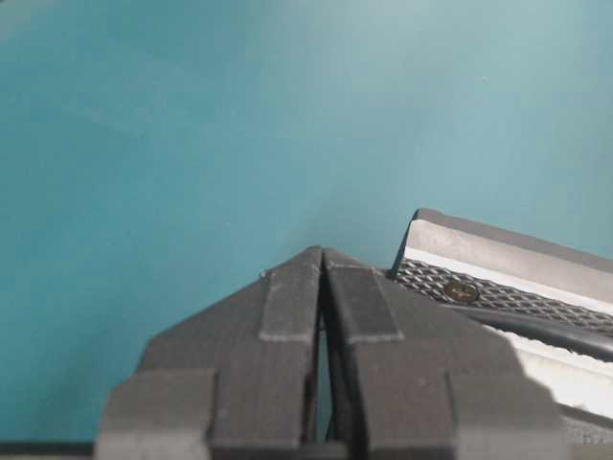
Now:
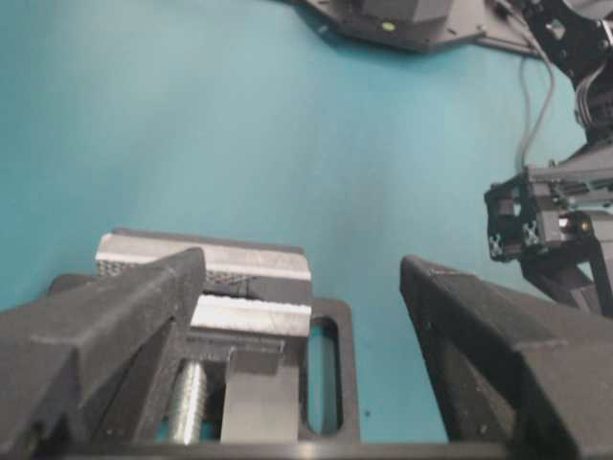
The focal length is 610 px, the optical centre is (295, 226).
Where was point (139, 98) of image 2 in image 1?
[425, 35]
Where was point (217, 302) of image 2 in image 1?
out of view
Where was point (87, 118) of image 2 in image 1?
[359, 53]
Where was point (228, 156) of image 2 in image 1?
[547, 137]
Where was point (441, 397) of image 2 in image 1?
on the gripper
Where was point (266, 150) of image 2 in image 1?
[600, 137]
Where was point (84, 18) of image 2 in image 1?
out of view
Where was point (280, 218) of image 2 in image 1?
out of view
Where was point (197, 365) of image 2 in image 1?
out of view
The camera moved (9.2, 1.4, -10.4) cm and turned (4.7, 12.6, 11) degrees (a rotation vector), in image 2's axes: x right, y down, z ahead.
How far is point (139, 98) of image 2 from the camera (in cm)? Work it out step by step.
Same point in image 1: (425, 35)
Lens distortion: small
Corrected for the turn = (425, 35) rotated by (-4.7, -12.6, -11) degrees = (256, 83)
Shift in x = 256 - 139 = 117 px
Pixels from centre = 256 - 295 = -39 px
Depth = (focal length * move right - pixels from centre * move ahead) / shift = (610 * 9.2 - (-39) * (-10.4)) / 117 = (5612 - 405.6) / 117 = 5206.4 / 117 = 44.5 cm
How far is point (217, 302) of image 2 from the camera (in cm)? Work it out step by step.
Same point in image 1: out of view, so can't triangulate
Depth: about 27.0 cm
